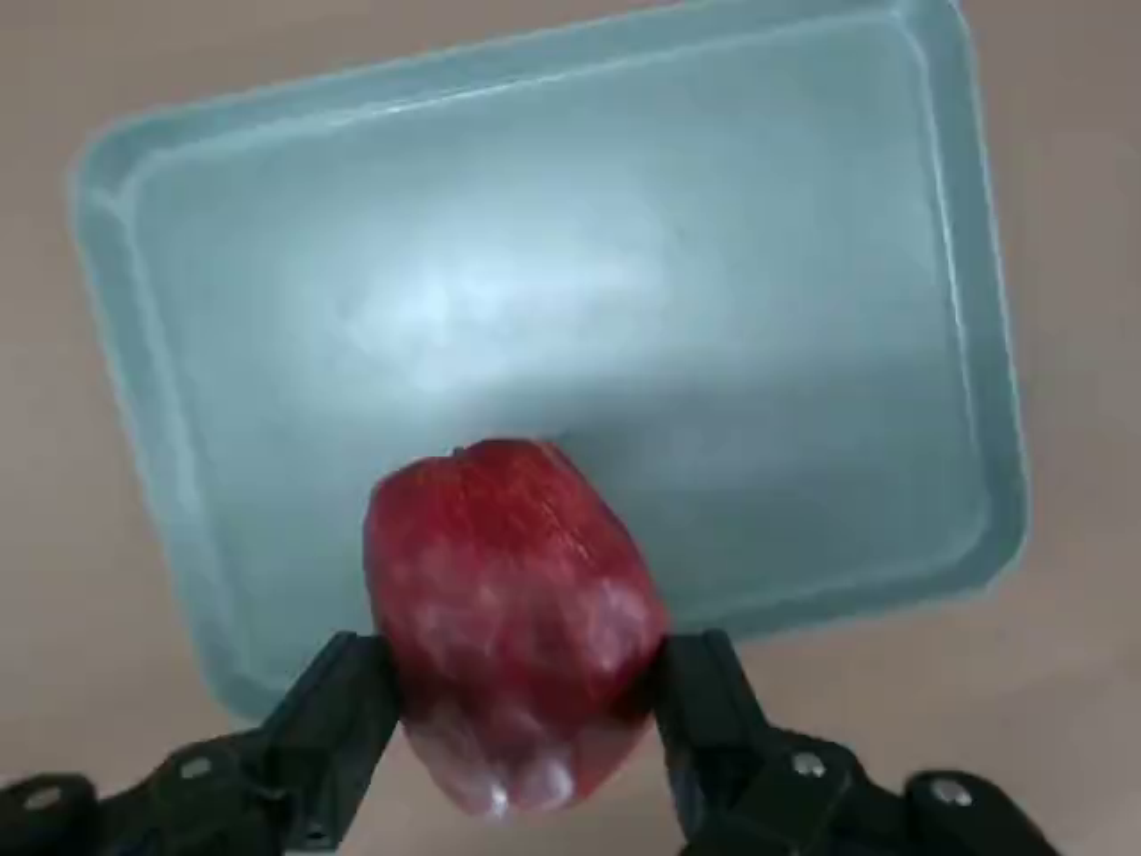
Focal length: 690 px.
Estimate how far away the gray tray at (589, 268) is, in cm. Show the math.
Real span ≈ 36.3 cm
Opposite edges: (131, 432), (1001, 265)
Apparent span = sqrt((1001 - 131)^2 + (432 - 265)^2) = 886 px
Depth = focal length * real span / apparent span = 690 * 36.3 / 886 = 28.3 cm
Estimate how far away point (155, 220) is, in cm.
27.1
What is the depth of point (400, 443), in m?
0.284
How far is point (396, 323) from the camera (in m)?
0.278
